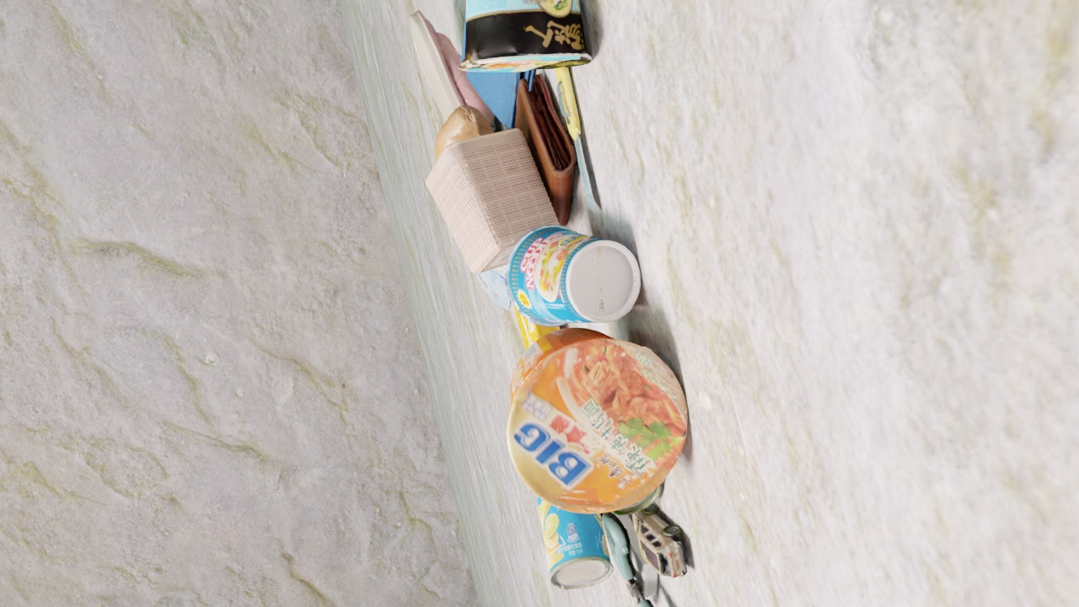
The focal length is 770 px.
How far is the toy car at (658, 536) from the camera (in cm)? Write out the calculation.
Edge pixels: (645, 508), (680, 576)
Actual size ≈ 7.4 cm
Size in pixels = √((680 - 645)² + (576 - 508)²) = 76 px
Depth = focal length · actual size / size in pixels = 770 · 7.4 / 76 = 75.0 cm
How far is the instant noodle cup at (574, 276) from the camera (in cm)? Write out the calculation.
Edge pixels: (508, 277), (641, 277)
Actual size ≈ 12.0 cm
Size in pixels = 641 - 508 = 133 px
Depth = focal length · actual size / size in pixels = 770 · 12.0 / 133 = 69.5 cm
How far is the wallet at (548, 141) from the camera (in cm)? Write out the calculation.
Edge pixels: (519, 80), (572, 198)
Actual size ≈ 13.2 cm
Size in pixels = √((572 - 519)² + (198 - 80)²) = 129 px
Depth = focal length · actual size / size in pixels = 770 · 13.2 / 129 = 78.8 cm
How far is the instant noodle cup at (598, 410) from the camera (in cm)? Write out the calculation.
Edge pixels: (598, 332), (598, 514)
Actual size ≈ 16.0 cm
Size in pixels = 514 - 332 = 182 px
Depth = focal length · actual size / size in pixels = 770 · 16.0 / 182 = 67.7 cm
